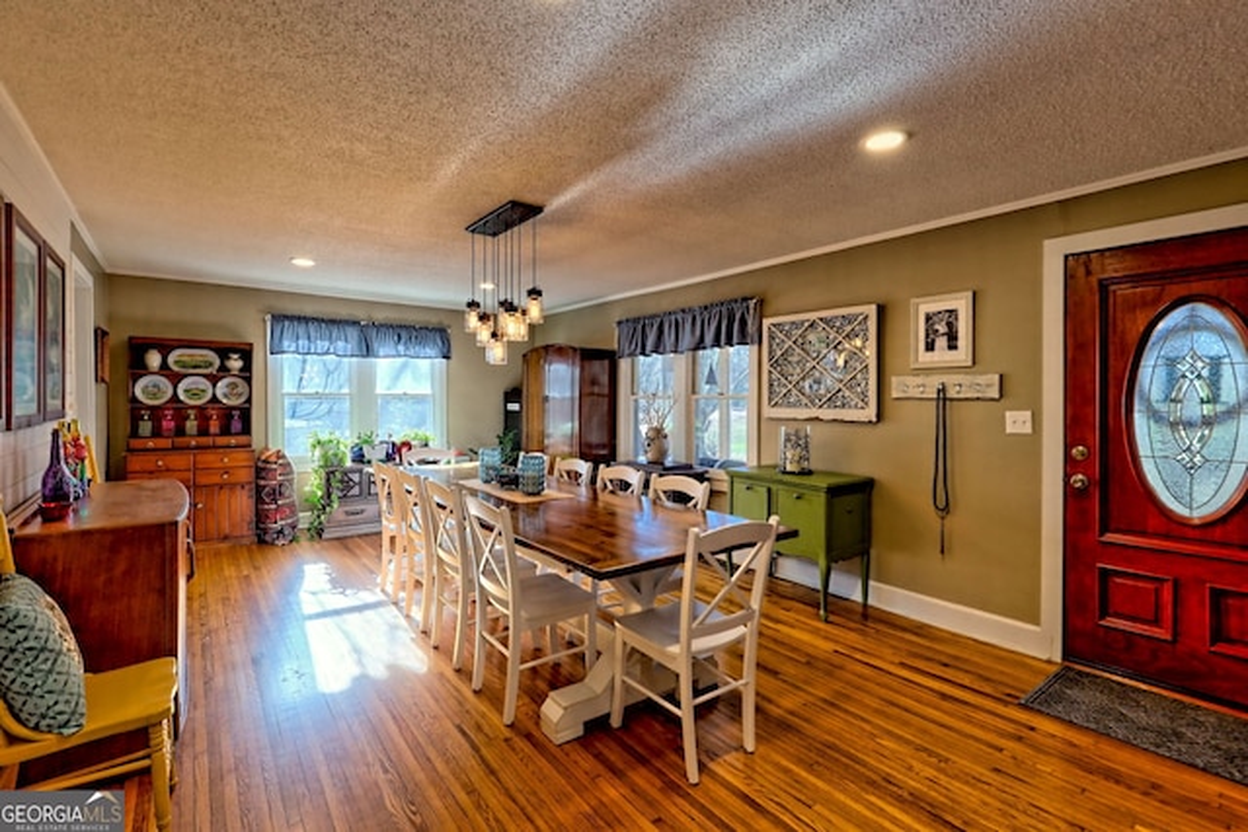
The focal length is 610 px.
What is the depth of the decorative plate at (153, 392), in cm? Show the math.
Opposite edges: (132, 390), (173, 390)
Actual size ≈ 36.4 cm
Apparent size = 173 - 132 = 41 px
Depth = focal length × actual size / apparent size = 610 × 36.4 / 41 = 541.6 cm
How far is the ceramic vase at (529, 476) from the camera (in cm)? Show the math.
Opposite edges: (531, 452), (531, 495)
Actual size ≈ 25.5 cm
Apparent size = 495 - 452 = 43 px
Depth = focal length × actual size / apparent size = 610 × 25.5 / 43 = 361.7 cm
